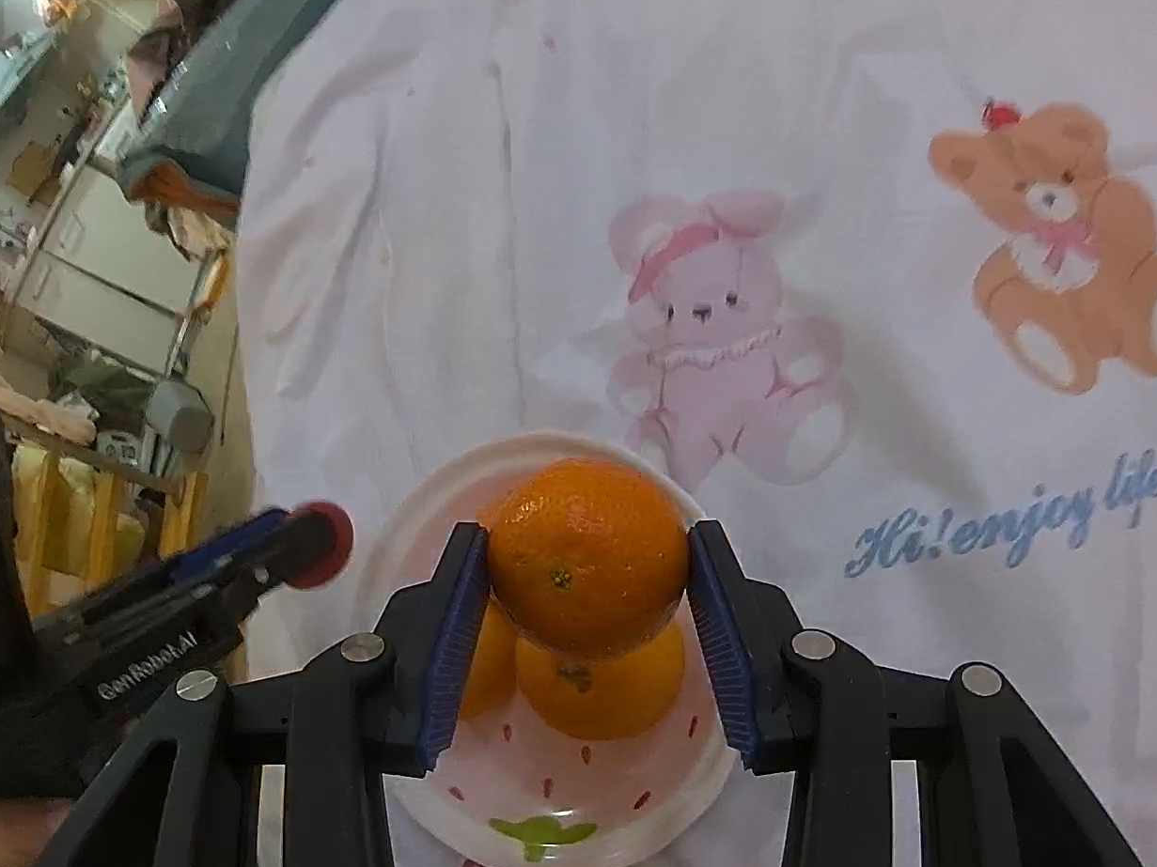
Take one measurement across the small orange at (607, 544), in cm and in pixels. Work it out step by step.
True span ≈ 3.9 cm
Edge pixels: (511, 620), (668, 497)
Apparent span = √((668 − 511)² + (620 − 497)²) = 199 px
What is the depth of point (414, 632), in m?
0.081
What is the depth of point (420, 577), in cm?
27.0
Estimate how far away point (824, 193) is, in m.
0.233
